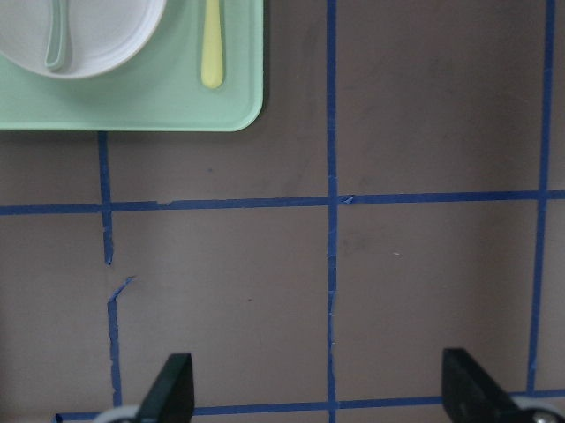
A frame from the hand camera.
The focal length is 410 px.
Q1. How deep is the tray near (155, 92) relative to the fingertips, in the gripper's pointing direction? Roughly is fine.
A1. Approximately 29 centimetres.

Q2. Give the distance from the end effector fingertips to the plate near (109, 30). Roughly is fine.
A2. Approximately 41 centimetres.

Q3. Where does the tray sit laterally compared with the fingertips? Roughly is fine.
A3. 15 centimetres to the left.

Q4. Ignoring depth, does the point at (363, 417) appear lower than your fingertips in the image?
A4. Yes.

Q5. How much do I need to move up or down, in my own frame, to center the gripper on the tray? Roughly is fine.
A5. 16 centimetres up.

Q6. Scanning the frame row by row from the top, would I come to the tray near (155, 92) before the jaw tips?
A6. Yes.

